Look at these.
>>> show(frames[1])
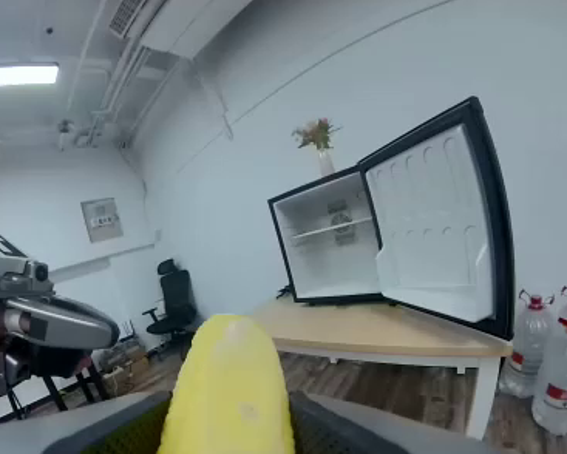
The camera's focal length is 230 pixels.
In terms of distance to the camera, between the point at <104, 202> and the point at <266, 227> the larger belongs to the point at <104, 202>.
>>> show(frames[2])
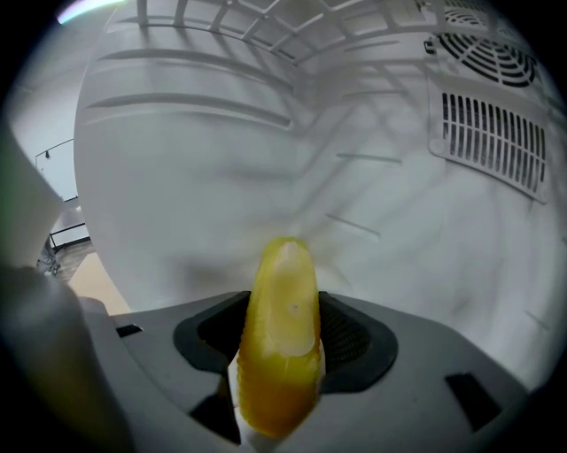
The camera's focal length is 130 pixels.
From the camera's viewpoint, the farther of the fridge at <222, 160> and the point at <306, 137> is the point at <306, 137>.
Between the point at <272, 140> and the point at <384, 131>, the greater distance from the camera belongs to the point at <272, 140>.
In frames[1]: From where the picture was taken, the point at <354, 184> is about three feet away.
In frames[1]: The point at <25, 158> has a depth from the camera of six feet.
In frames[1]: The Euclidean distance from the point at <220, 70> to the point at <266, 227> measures five feet.
